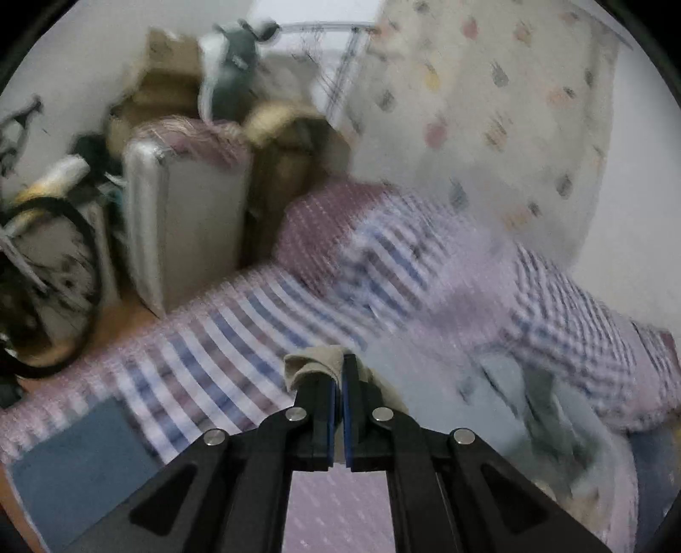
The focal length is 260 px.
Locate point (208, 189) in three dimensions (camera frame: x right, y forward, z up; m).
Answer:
(-0.413, 0.727, 0.340)

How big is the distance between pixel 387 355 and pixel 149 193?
0.78m

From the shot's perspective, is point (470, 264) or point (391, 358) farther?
point (470, 264)

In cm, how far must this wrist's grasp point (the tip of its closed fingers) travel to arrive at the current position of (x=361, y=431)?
6.2

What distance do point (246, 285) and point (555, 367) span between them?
0.82 metres

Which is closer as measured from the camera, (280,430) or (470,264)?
(280,430)

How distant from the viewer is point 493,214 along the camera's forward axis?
34.33 inches

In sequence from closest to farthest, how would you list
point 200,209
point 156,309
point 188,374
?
1. point 188,374
2. point 200,209
3. point 156,309

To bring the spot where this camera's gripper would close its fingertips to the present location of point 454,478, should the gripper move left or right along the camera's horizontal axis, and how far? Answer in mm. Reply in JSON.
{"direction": "right", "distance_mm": 32}

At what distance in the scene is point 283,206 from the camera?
1001 millimetres

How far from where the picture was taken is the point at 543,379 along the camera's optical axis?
48.8 centimetres

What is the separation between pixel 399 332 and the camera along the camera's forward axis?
57.8 centimetres

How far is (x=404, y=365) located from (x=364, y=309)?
0.565 feet

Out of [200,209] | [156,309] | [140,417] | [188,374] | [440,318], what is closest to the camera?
[140,417]

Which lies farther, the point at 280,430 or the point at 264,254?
the point at 264,254

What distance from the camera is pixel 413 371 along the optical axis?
1.604 feet

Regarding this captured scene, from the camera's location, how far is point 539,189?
73.6 cm

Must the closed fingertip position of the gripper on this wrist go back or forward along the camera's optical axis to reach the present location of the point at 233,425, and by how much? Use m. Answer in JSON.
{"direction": "forward", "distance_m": 0.180}

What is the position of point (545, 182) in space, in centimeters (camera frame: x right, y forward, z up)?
(82.4, 71.0, 44.3)

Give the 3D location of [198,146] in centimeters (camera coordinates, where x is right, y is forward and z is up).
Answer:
(-40.0, 59.7, 43.2)

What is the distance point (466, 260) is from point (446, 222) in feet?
0.63

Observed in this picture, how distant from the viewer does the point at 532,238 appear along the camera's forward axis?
817 millimetres

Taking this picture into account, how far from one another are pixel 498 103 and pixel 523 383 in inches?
39.76

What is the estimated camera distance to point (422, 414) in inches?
15.81

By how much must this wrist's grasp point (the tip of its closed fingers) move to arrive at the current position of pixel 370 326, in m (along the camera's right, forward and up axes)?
(0.076, 0.440, -0.035)

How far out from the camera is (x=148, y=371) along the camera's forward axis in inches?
12.37

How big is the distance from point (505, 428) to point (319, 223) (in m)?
0.64
